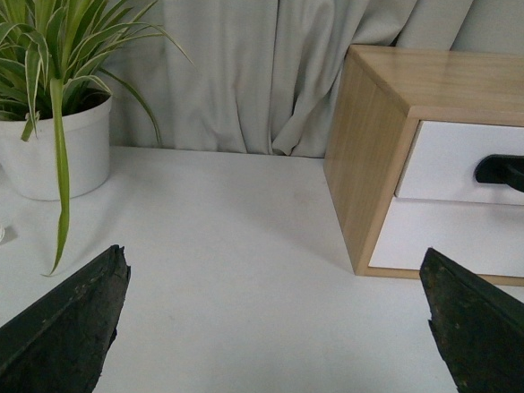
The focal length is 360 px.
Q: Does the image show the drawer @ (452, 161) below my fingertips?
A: Nope.
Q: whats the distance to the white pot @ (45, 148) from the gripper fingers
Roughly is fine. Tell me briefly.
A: About 429 millimeters straight-line.
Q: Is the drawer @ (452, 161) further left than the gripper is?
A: nope
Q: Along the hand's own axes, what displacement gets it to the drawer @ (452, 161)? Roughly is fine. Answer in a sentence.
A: The hand-frame displacement from the fingertips to the drawer @ (452, 161) is 189 millimeters to the right, 68 millimeters down and 218 millimeters forward.
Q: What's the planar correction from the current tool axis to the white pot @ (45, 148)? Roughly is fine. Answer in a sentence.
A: Move the gripper 248 millimeters to the left and 104 millimeters down.
